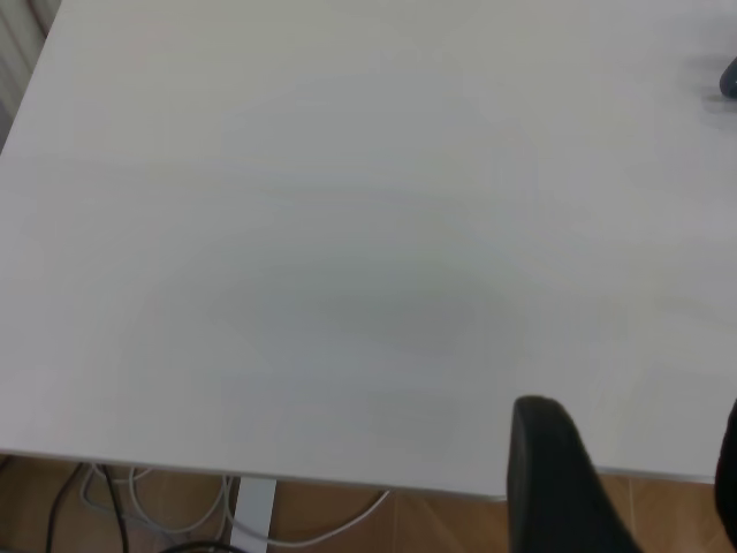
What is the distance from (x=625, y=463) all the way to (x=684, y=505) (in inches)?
32.16

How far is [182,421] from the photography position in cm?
45.7

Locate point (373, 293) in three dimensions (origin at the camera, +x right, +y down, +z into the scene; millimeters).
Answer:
(-2, 6, 503)

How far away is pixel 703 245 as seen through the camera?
52.1cm

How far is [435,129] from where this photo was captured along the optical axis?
0.575 meters

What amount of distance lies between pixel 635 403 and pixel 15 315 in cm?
42.3

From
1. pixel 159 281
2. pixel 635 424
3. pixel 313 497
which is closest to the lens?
pixel 635 424

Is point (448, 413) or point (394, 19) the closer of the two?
point (448, 413)

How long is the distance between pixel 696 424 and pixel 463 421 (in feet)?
0.480

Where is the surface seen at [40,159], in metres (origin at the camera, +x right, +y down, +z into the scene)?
(-0.262, -0.098, 0.557)

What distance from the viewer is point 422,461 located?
0.441 m

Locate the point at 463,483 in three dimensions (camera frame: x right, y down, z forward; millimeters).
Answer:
(53, 122, 433)

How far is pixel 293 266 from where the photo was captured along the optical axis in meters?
0.514

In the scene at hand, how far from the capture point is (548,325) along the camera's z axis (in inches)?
19.25

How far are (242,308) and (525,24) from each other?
0.359 m

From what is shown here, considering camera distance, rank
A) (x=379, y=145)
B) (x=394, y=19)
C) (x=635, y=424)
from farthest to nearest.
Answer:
(x=394, y=19) > (x=379, y=145) > (x=635, y=424)

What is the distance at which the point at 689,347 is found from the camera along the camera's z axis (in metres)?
0.479

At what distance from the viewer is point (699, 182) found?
55.0cm

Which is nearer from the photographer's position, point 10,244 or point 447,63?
point 10,244

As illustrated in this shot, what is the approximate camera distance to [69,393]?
0.468 metres

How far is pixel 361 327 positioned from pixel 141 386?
0.496 feet

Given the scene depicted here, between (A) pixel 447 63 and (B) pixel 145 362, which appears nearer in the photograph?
(B) pixel 145 362

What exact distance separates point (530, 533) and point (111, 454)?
16.29 inches
